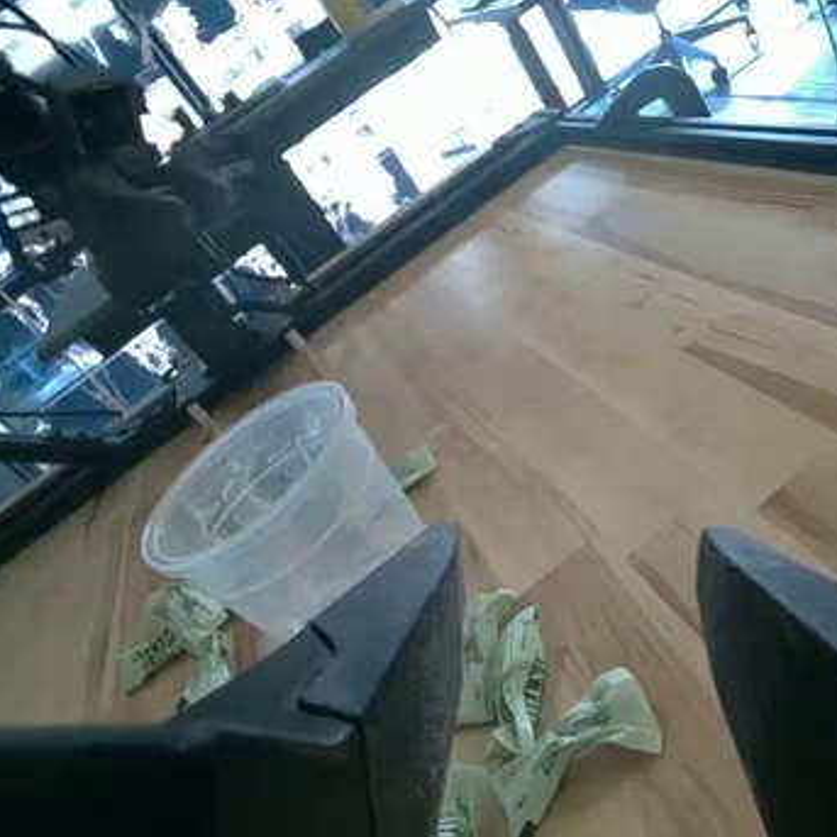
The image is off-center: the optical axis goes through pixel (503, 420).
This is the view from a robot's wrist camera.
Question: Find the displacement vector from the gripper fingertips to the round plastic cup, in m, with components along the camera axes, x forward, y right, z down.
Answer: (0.175, -0.091, 0.015)

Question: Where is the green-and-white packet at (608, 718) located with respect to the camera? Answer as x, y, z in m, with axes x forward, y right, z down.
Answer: (0.241, 0.030, 0.091)

